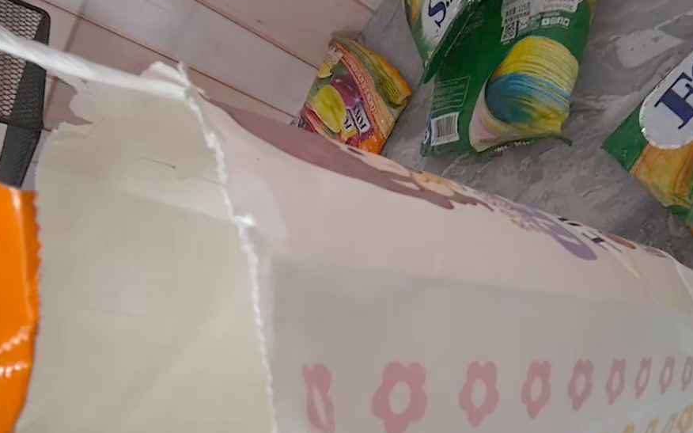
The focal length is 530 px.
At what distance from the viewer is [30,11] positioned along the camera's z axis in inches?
16.90

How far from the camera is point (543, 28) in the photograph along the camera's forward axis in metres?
0.33

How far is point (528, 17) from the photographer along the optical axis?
345 mm

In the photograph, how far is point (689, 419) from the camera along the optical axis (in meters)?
0.19

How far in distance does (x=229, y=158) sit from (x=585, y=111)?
0.30 metres

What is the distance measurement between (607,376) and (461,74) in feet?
0.93

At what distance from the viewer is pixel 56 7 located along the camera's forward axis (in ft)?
1.59

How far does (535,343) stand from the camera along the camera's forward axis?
12.0 centimetres

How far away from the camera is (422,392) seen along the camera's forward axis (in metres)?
0.10

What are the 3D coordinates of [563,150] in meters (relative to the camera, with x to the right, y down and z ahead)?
(0.138, -0.037, 0.342)

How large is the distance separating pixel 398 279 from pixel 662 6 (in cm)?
30.2

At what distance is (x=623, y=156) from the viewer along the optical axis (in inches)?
11.35

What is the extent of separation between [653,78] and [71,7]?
1.488 feet

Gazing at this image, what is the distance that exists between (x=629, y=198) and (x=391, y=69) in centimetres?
24.3

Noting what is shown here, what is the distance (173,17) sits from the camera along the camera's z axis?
511mm

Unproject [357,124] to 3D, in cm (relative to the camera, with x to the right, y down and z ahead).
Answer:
(1.0, -7.0, 47.5)

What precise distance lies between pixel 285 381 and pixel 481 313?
0.05 meters

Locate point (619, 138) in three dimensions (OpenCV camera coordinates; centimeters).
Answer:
(14.8, -3.8, 29.2)
